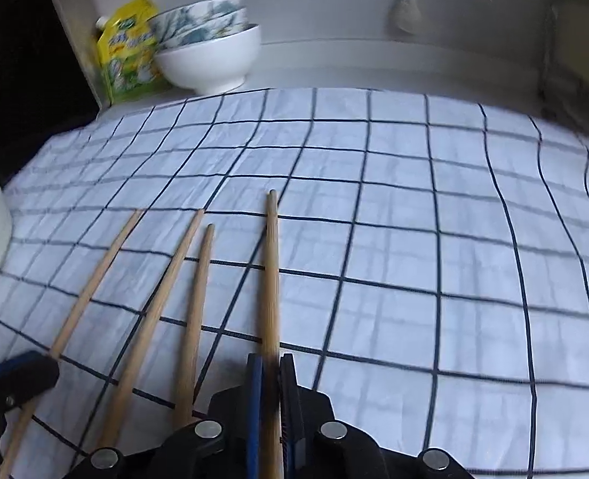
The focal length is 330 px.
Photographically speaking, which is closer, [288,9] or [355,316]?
[355,316]

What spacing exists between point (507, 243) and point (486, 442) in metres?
0.107

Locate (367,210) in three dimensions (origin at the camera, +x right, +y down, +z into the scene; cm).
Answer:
(4.1, -1.7, 18.4)

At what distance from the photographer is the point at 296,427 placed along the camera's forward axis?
7.3 cm

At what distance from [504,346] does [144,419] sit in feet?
0.518

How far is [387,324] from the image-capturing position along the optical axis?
13.2 cm

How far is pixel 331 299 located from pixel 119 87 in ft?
1.689

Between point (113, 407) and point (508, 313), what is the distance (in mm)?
184

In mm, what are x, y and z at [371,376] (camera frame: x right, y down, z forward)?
(31, 52, 117)

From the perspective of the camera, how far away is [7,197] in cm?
30.4

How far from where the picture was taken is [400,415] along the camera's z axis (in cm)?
10.4

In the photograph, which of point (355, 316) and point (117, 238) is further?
point (117, 238)

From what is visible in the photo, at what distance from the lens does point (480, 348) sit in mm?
117

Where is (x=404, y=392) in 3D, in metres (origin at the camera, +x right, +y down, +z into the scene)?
(0.043, 0.056, 0.110)

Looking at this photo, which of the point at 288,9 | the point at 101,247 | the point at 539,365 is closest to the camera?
the point at 539,365

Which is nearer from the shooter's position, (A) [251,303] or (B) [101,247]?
(A) [251,303]

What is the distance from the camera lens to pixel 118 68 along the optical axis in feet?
1.413

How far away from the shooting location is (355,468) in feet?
0.187

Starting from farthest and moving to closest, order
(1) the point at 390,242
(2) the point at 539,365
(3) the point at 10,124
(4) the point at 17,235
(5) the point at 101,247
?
(3) the point at 10,124 → (4) the point at 17,235 → (5) the point at 101,247 → (1) the point at 390,242 → (2) the point at 539,365

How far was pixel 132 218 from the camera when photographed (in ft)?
0.689

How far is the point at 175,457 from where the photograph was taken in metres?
0.057

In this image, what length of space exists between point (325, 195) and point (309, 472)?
0.159 metres
